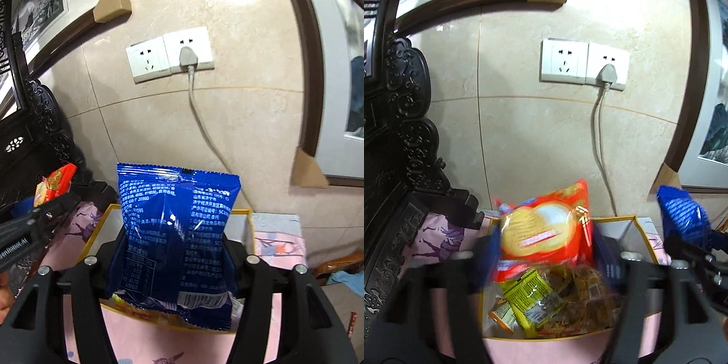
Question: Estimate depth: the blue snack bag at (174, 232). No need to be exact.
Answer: Close to 0.09 meters.

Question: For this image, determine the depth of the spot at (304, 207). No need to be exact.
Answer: Around 0.40 meters.

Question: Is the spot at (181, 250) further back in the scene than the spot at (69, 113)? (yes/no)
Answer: No

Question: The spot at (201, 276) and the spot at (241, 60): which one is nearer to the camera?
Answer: The spot at (201, 276), it seems.

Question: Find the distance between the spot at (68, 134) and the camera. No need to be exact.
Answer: Close to 0.38 meters.

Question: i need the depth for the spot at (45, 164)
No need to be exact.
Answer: Estimated at 0.42 meters.

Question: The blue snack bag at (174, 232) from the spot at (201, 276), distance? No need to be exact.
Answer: Close to 0.03 meters.

